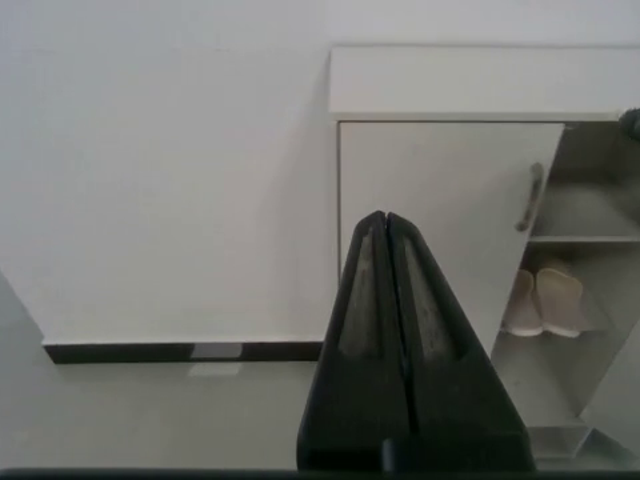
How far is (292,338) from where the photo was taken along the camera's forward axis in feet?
3.286

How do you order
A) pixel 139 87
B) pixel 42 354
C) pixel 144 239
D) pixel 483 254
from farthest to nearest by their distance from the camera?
pixel 42 354 → pixel 144 239 → pixel 139 87 → pixel 483 254

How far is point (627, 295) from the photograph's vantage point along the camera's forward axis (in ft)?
2.120

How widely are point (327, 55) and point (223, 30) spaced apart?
5.77 inches

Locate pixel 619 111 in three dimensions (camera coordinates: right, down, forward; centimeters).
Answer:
(30.7, -13.2, 42.5)

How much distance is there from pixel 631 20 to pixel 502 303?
44.3 centimetres

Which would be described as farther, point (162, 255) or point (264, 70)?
point (162, 255)

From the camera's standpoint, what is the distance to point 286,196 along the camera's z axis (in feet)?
2.542

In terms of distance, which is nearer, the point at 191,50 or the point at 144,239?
the point at 191,50

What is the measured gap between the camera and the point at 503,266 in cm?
54.5

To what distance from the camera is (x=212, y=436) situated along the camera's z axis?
90.1cm

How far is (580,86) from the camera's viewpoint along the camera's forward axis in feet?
1.595

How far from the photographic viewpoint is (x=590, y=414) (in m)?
0.736

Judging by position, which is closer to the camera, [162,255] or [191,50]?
[191,50]

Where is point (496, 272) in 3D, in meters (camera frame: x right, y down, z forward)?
(0.230, 0.043, 0.551)

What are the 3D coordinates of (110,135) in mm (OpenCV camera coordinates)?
(-327, -164, 706)

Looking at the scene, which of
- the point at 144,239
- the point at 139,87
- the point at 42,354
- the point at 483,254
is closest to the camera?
the point at 483,254

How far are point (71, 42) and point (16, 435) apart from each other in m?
0.784

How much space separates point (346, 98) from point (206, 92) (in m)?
0.291

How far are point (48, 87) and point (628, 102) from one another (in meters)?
0.763

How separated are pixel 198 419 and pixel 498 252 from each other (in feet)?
2.365

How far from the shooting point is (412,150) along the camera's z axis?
0.453 m

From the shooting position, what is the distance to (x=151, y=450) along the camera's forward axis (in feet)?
2.904
